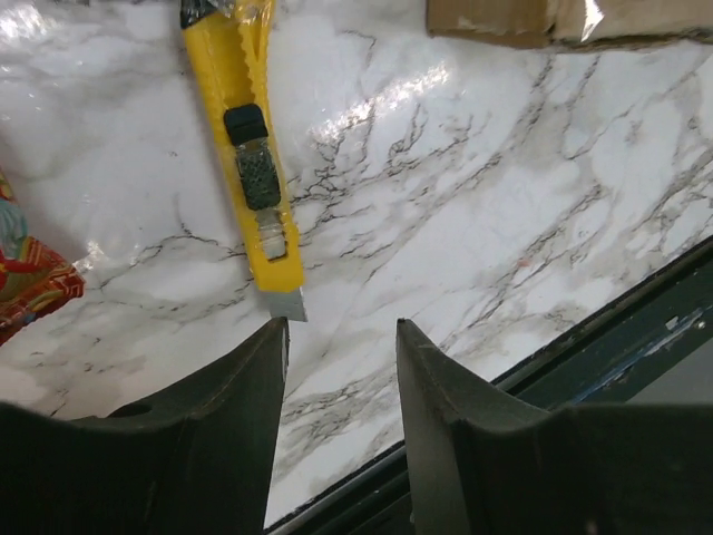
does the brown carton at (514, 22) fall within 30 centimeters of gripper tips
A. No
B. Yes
B. Yes
